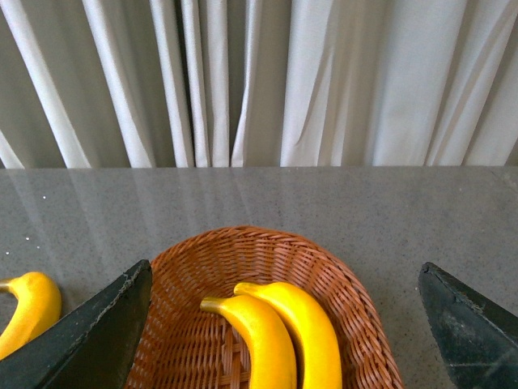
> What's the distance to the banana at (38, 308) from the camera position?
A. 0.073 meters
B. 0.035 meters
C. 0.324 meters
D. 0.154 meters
C
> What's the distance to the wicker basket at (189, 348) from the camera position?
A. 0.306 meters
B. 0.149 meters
A
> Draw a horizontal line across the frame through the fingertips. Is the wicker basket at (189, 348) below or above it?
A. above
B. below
B
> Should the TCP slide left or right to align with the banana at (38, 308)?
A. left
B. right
A
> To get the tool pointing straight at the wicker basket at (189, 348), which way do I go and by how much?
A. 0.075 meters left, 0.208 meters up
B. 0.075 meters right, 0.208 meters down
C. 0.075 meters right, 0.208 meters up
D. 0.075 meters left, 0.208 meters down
D
